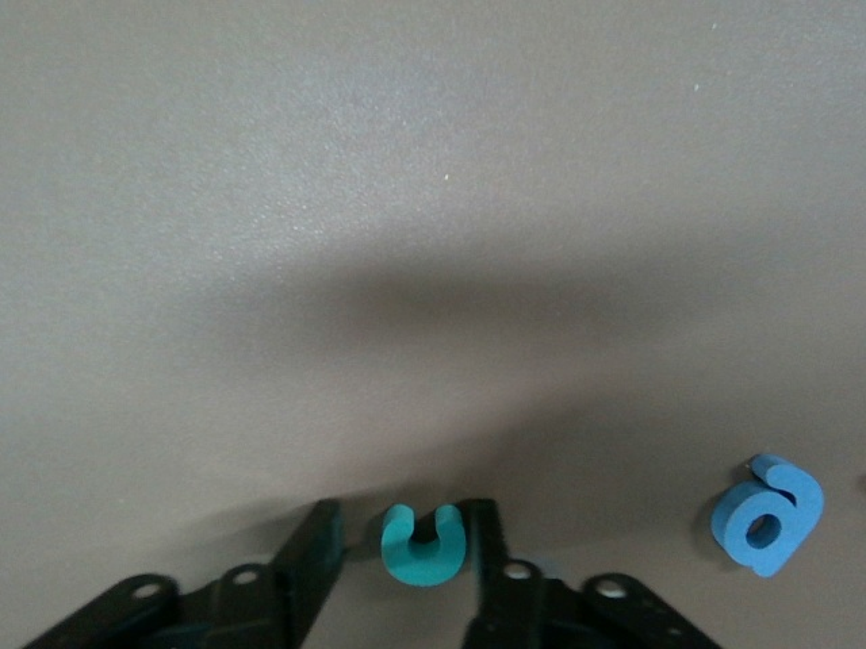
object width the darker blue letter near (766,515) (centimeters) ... 3
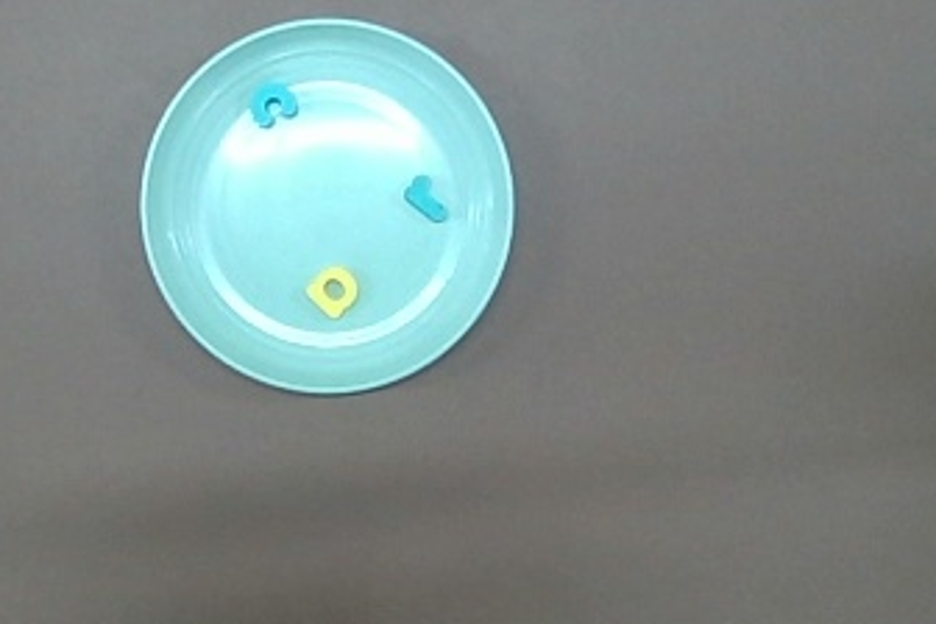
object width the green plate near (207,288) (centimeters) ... 20
